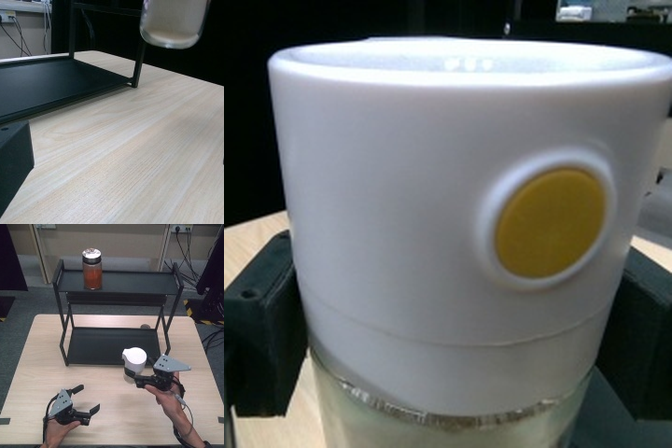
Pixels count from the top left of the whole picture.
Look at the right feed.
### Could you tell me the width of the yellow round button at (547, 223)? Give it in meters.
0.016 m

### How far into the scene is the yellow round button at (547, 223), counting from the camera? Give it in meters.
0.053 m

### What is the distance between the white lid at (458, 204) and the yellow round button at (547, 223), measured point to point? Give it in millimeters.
12 mm

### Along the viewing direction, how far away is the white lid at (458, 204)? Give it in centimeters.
5.0 cm

